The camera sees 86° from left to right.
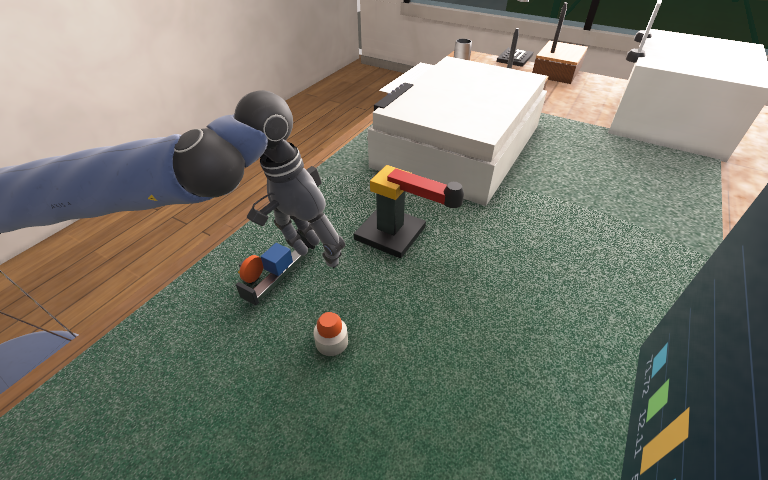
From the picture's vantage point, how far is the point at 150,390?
0.88m

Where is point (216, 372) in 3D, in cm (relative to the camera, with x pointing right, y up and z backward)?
(-37.0, -29.3, -90.8)

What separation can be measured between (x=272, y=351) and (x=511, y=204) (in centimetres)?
86.7

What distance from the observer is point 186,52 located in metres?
2.67

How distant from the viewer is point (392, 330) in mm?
988

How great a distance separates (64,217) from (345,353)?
0.59 metres

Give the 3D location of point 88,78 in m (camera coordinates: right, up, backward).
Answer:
(-1.611, 0.880, -2.237)

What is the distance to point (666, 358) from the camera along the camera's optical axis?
0.54 meters

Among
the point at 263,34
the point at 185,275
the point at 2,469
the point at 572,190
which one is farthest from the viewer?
the point at 263,34

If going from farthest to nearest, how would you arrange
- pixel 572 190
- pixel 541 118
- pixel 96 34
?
pixel 96 34 → pixel 541 118 → pixel 572 190

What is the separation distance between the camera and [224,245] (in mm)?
1202

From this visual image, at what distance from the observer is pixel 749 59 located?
1539 millimetres

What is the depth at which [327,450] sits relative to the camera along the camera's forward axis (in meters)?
0.79

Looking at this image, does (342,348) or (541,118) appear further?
(541,118)

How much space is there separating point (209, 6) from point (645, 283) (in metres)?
2.96

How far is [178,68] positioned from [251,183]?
0.87 metres

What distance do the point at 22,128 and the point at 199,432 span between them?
6.991 feet

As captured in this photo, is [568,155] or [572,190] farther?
[568,155]

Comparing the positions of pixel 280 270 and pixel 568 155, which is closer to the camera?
pixel 280 270

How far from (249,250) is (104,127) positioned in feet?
6.12

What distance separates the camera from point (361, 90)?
3.79 metres

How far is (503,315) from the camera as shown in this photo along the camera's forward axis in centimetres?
102.0

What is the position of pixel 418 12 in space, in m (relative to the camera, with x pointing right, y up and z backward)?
(0.308, 2.033, -3.666)
